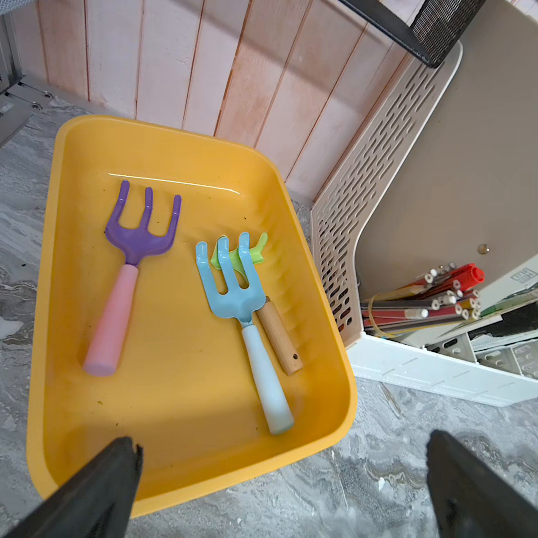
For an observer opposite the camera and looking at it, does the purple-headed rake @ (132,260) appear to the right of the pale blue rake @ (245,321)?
yes
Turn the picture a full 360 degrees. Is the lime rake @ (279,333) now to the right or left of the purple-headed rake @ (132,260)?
right
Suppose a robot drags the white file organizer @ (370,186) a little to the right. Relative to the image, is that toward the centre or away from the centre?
away from the centre
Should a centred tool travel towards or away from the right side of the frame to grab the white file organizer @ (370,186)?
towards
